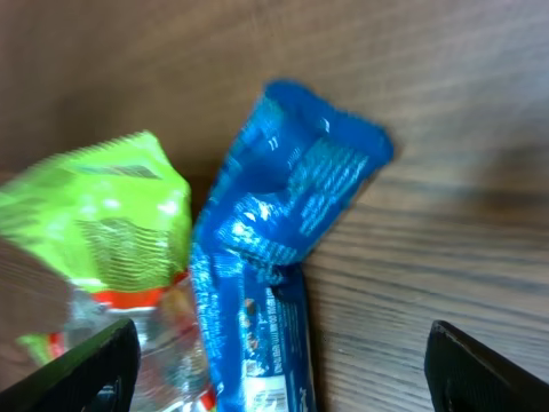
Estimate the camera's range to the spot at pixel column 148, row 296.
16.6 centimeters
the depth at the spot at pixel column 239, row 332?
15.3 centimeters
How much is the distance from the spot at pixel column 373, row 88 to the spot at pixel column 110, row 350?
12.4 centimeters
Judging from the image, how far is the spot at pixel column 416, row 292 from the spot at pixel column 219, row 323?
8.2 centimeters
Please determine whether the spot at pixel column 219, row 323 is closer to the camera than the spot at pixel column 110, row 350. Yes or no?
No
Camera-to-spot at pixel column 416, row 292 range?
14.4 centimeters
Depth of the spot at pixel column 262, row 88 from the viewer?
16.9 centimeters
